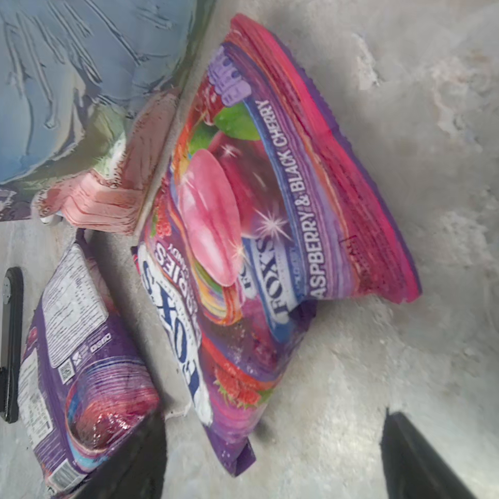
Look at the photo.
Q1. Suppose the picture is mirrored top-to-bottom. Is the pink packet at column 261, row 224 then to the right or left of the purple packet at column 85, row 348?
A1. right

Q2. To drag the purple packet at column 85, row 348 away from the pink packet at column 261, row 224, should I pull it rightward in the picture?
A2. no

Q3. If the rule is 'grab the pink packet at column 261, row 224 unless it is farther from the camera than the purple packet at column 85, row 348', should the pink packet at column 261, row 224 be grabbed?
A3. yes

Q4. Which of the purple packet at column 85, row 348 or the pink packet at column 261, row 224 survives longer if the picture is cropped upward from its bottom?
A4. the pink packet

